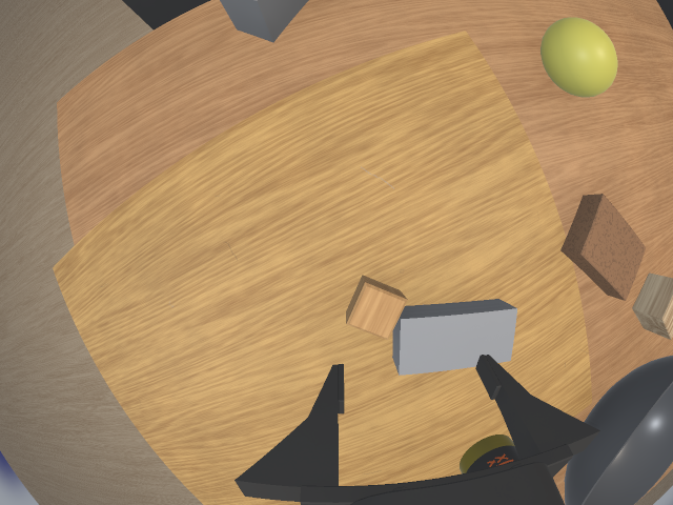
Relative to the end effector, the cube located at (656, 305) falls on the right.
For alignment with the box located at (604, 246), the direction of travel is right.
Aiming the tool tip at the ball without moving forward requires 109 millimetres right and 155 millimetres up.
Measured from the fingertips, the block located at (452, 336) is 41 millimetres away.
Along where the gripper points, the separation between its tips and the cube located at (656, 305) is 23 millimetres.
Distance from the claw tips to the bowl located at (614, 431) is estimated at 175 millimetres.
To line the gripper up with the box located at (604, 246) in its own frame, it must move 41 millimetres up.
